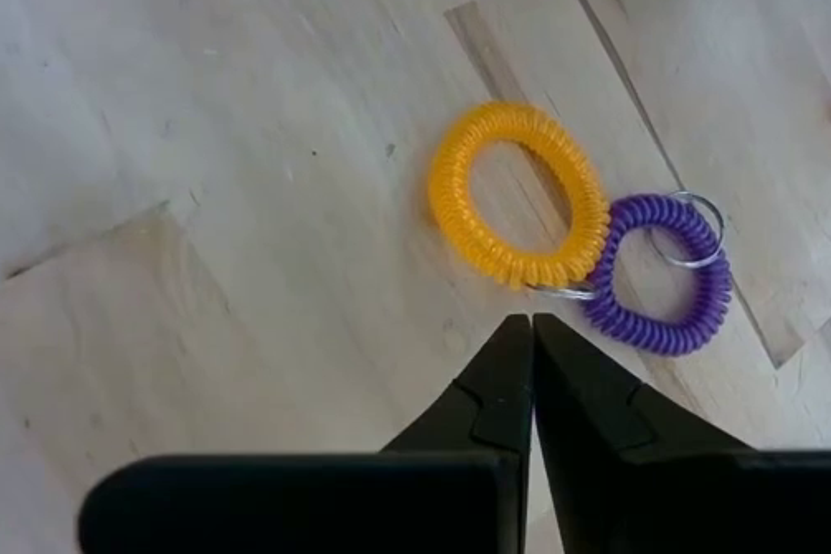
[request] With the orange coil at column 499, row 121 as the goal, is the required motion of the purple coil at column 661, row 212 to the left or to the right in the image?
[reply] left
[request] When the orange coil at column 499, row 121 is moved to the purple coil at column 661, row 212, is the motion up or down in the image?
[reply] down
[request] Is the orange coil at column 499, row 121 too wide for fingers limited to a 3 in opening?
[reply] no
